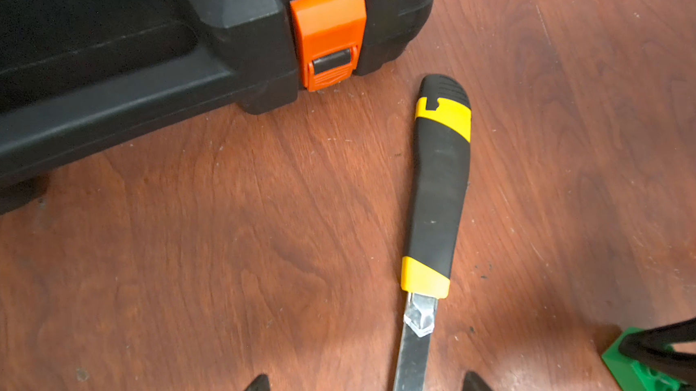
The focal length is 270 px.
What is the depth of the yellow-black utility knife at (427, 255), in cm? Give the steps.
Actual size ≈ 3.0 cm
Edges: (405, 254), (452, 258)
Size in pixels = √((452 − 405)² + (258 − 254)²) = 47 px
Depth = focal length × actual size ÷ size in pixels = 270 × 3.0 ÷ 47 = 17.2 cm
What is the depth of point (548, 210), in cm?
20.3
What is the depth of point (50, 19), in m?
0.117
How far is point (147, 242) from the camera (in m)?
0.159
